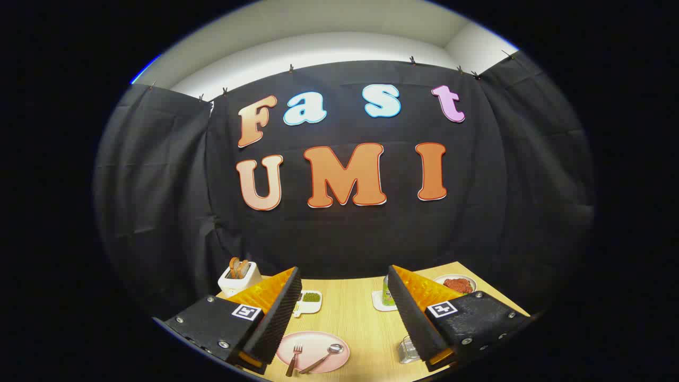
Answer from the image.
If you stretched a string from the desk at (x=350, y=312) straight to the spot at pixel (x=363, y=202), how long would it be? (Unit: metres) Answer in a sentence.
Measured point to point, the desk at (x=350, y=312) and the spot at pixel (x=363, y=202) are 0.512 metres apart.
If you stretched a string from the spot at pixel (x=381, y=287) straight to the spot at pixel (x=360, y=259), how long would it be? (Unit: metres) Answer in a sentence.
Measured point to point, the spot at pixel (x=381, y=287) and the spot at pixel (x=360, y=259) are 0.205 metres apart.
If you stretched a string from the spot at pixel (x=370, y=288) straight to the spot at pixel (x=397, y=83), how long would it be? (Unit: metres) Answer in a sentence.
Measured point to point, the spot at pixel (x=370, y=288) and the spot at pixel (x=397, y=83) are 1.111 metres apart.
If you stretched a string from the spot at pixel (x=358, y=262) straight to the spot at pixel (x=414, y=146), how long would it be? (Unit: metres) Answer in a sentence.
Measured point to point, the spot at pixel (x=358, y=262) and the spot at pixel (x=414, y=146) are 0.673 metres apart.
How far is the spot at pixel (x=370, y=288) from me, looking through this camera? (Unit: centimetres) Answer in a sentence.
The depth of the spot at pixel (x=370, y=288) is 61.0 centimetres.
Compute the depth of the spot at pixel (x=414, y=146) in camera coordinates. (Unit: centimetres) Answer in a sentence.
The distance from the camera to the spot at pixel (x=414, y=146) is 70.8 centimetres.
